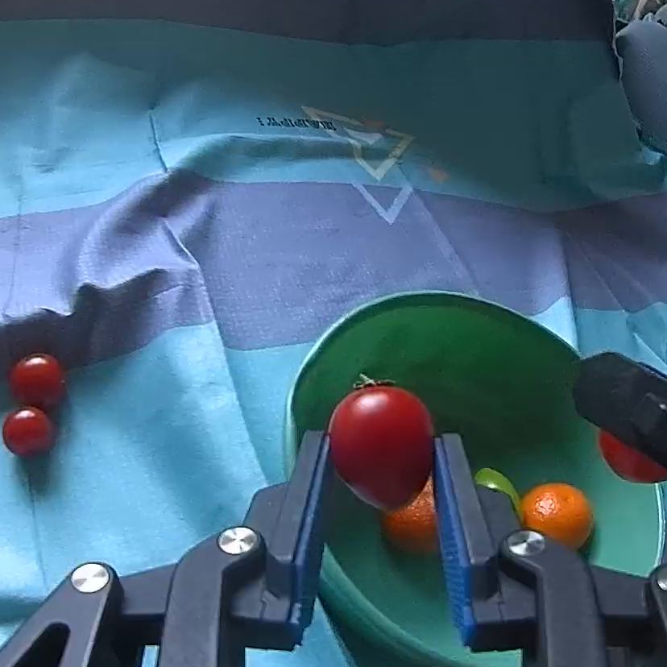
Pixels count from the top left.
from the camera's view, the green bowl near column 491, row 374 is, relative to the red tomato near column 379, row 428, on the right.
With the green bowl near column 491, row 374 as reference, camera depth of the red tomato near column 379, row 428: closer.
The horizontal direction the cloth near column 155, row 181 must move in the image to reach the green bowl near column 491, row 374 is right.
The way the cloth near column 155, row 181 must go, vertically in the frame, to land at the red tomato near column 379, row 428 is down.
